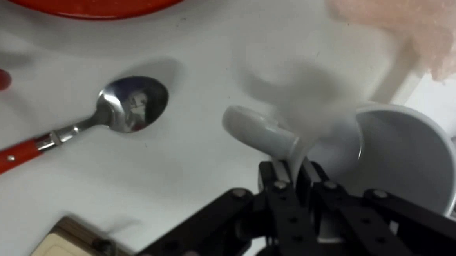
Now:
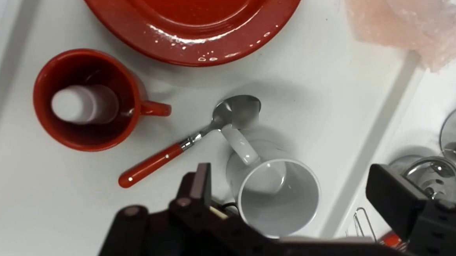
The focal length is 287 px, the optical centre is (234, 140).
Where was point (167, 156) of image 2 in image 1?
[11, 158]
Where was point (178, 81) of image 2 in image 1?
[43, 39]
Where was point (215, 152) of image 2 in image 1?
[100, 158]
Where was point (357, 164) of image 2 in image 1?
hidden
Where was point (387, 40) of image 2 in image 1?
[375, 26]
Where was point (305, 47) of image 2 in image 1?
[255, 17]
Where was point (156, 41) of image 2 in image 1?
out of view
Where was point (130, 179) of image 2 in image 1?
out of view
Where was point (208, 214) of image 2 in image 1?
on the gripper
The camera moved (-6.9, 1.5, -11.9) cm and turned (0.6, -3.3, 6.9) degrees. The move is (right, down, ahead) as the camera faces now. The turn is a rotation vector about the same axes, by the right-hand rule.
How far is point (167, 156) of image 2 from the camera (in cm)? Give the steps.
Same point in image 1: (11, 158)
Lens distortion: small
With the camera's turn undone = (11, 158) rotated by (-0.6, 3.3, -6.9) degrees = (40, 185)
Shift in x = 40 - 167 = -127 px
Pixels from centre = 40 - 234 = -194 px
Depth = (focal length * move right - pixels from centre * move ahead) / shift = (287 * (-6.9) - (-194) * (-11.9)) / (-127) = (-1980.3 - 2308.6) / (-127) = -4288.9 / (-127) = 33.8 cm
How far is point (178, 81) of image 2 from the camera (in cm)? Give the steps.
Same point in image 1: (43, 39)
Lens distortion: small
With the camera's turn undone = (43, 39) rotated by (-0.6, 3.3, -6.9) degrees = (57, 68)
Shift in x = 57 - 178 = -121 px
Pixels from centre = 57 - 234 = -177 px
Depth = (focal length * move right - pixels from centre * move ahead) / shift = (287 * (-6.9) - (-177) * (-11.9)) / (-121) = (-1980.3 - 2106.3) / (-121) = -4086.6 / (-121) = 33.8 cm
